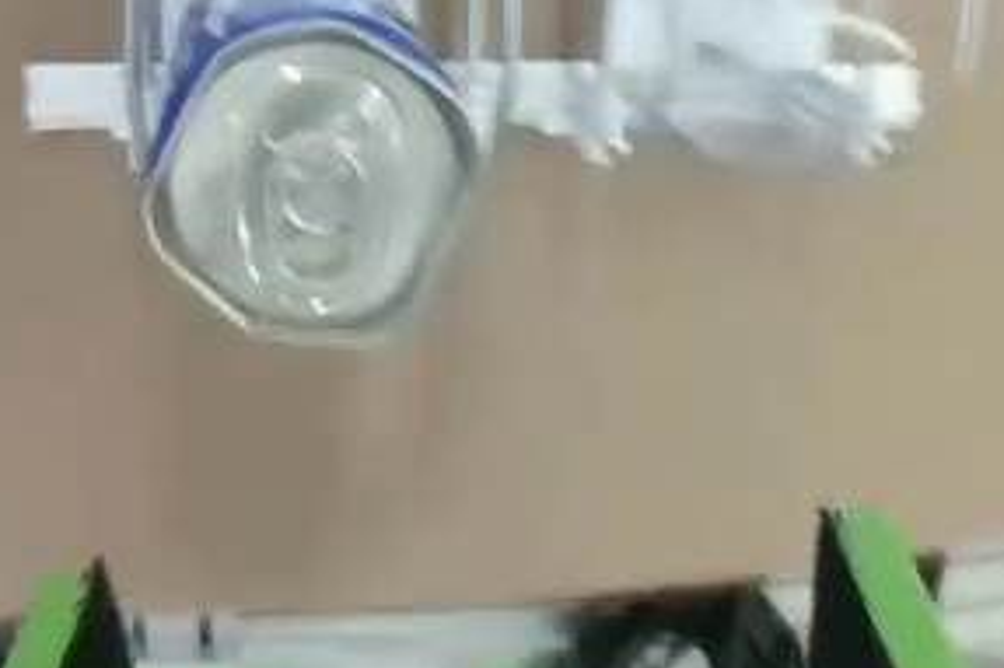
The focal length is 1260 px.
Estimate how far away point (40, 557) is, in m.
0.366
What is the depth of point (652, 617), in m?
0.544
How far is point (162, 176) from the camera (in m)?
0.192
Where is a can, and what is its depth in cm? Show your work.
Location: (316, 152)
Opposite edges: (161, 109), (469, 190)
Apparent size = sqrt((469 - 161)**2 + (190 - 109)**2) = 318 px
Actual size ~ 5.0 cm
Depth = focal length * actual size / apparent size = 1260 * 5.0 / 318 = 19.8 cm
